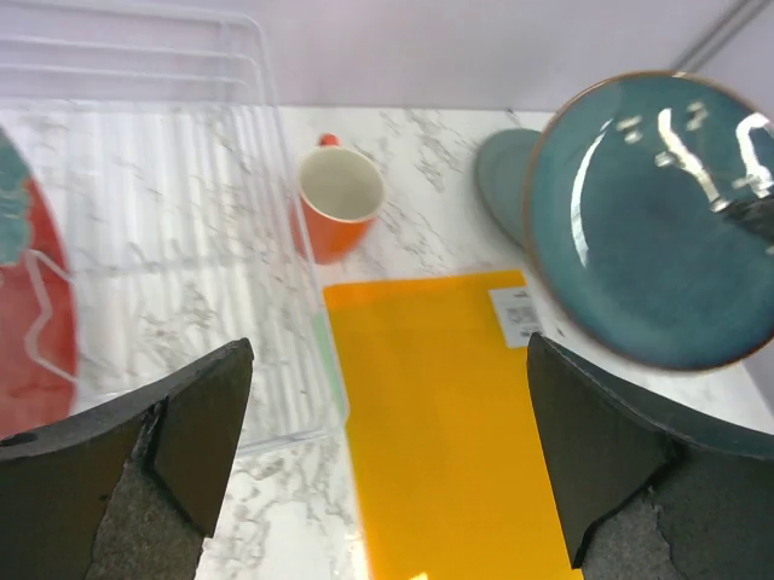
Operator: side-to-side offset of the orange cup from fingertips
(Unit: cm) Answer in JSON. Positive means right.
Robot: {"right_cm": -5}
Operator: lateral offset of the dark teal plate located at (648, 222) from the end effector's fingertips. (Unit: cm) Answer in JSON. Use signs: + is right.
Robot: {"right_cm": 19}
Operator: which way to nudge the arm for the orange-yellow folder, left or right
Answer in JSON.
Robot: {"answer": "right"}
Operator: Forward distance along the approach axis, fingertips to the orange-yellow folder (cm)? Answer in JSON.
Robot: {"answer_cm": 4}
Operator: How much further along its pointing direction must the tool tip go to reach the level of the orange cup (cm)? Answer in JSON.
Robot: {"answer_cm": 29}
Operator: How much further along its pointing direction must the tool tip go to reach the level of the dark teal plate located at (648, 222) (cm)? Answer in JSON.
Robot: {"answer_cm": 17}
